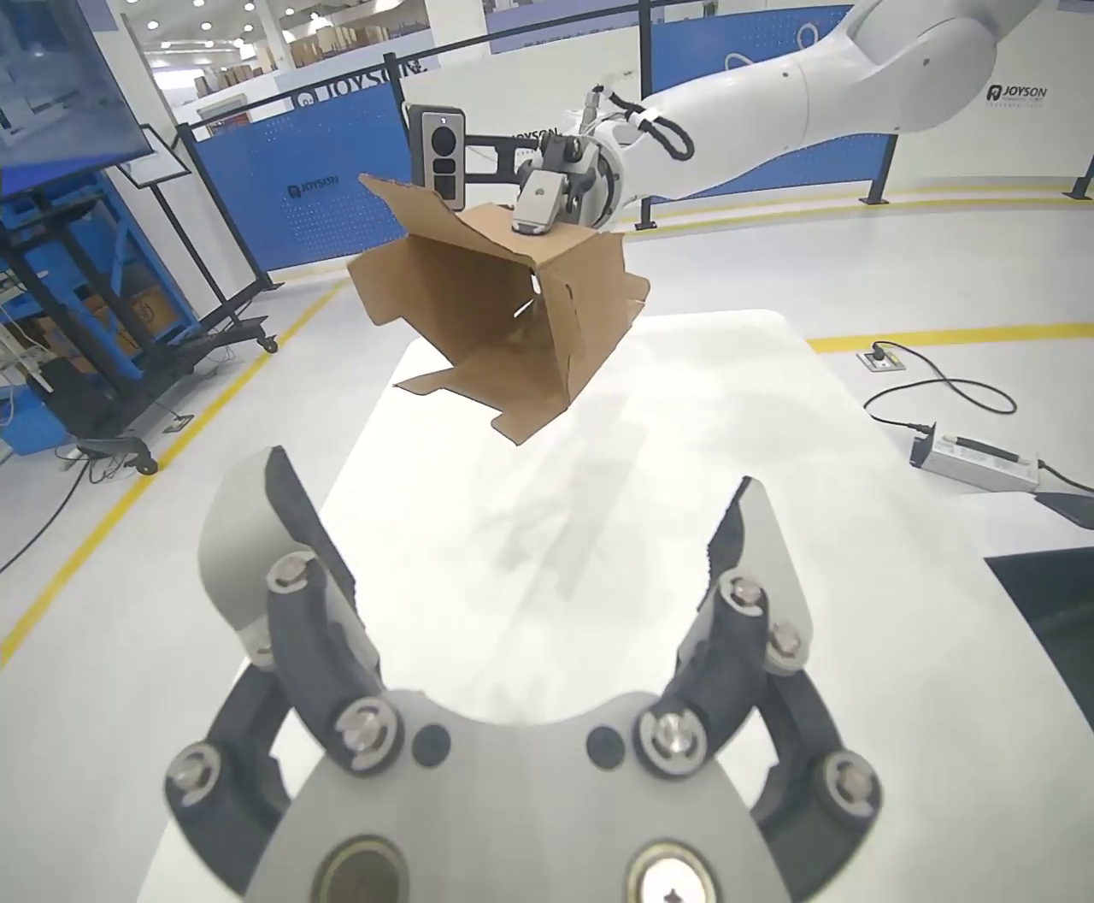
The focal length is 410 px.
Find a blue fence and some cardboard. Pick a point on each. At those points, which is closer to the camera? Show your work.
Blue fence: pixel (693, 48), depth ≈ 205.7 cm
Cardboard: pixel (522, 349), depth ≈ 26.1 cm
Comparison: 26.1 < 205.7
Answer: cardboard
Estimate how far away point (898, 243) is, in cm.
201.7
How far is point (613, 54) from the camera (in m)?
2.109
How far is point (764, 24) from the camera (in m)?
1.931
